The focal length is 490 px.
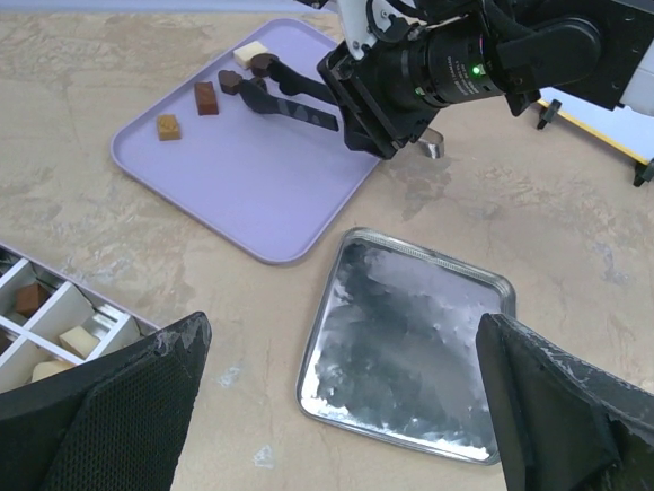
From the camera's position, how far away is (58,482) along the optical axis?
0.083 meters

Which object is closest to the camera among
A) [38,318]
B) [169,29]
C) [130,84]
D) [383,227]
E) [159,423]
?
[159,423]

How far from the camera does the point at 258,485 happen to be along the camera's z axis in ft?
1.206

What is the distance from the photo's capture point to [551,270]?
509 mm

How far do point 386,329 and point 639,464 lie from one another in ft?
1.236

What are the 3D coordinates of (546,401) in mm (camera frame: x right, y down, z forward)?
(48, 34, 101)

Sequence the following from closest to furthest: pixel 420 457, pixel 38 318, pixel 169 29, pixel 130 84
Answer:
pixel 38 318, pixel 420 457, pixel 130 84, pixel 169 29

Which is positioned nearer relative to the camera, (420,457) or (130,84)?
(420,457)

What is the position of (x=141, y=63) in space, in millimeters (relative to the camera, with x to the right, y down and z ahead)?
(-203, -201, 556)

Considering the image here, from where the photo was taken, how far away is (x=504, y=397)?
0.399 feet

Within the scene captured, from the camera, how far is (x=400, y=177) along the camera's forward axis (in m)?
0.538

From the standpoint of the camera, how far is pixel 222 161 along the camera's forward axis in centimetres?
50.5

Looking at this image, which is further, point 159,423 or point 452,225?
point 452,225

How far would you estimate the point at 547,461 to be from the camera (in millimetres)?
102

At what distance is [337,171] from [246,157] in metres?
0.096

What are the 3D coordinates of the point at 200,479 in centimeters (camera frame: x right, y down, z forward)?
(-9.1, 17.0, 36.5)

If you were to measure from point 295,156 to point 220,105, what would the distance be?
0.102m

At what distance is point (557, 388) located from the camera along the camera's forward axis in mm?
95

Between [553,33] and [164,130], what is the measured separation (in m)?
0.376

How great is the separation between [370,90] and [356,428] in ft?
0.882

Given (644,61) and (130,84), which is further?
(130,84)

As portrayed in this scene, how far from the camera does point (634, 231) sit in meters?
0.558

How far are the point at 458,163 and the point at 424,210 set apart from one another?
0.293ft
